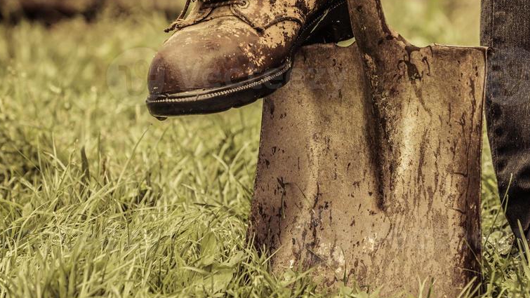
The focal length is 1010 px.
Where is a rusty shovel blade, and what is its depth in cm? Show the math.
Location: (352, 185)
Endpoints: (368, 288), (408, 47)
Size in the image = √((408 − 368)² + (288 − 47)²) = 244 px
Physical size ≈ 25.4 cm
Depth = focal length × physical size ÷ size in the image = 1010 × 25.4 ÷ 244 = 105.1 cm
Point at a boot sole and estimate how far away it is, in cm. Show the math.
Location: (254, 84)
Endpoints: (159, 119), (349, 22)
Size in the image = √((349 − 159)² + (119 − 22)²) = 213 px
Physical size ≈ 21.4 cm
Depth = focal length × physical size ÷ size in the image = 1010 × 21.4 ÷ 213 = 101.5 cm
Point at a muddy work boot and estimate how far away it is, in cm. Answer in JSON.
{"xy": [243, 45], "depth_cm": 101.5}
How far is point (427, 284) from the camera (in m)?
1.002
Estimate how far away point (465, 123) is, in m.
1.040
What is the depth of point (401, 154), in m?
1.049
